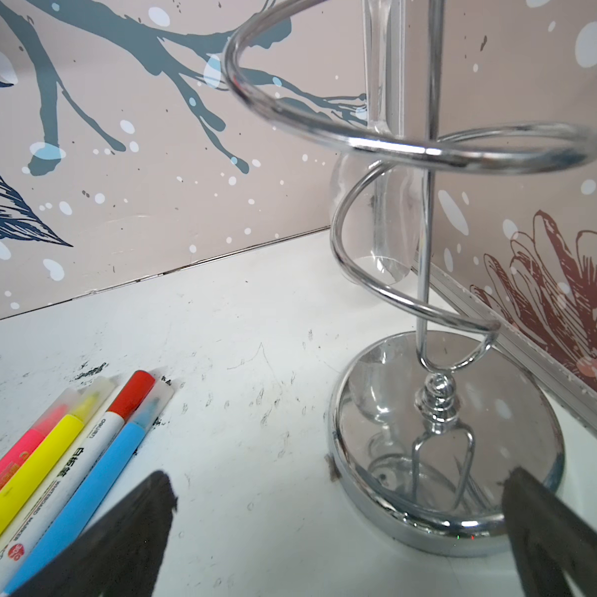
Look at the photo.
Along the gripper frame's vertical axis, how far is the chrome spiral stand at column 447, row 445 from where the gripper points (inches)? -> Go 3.1 inches down.
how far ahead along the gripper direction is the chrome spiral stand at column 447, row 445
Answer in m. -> Around 0.082 meters forward.
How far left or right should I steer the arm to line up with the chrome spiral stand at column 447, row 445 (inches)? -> 2.6 inches to the right.
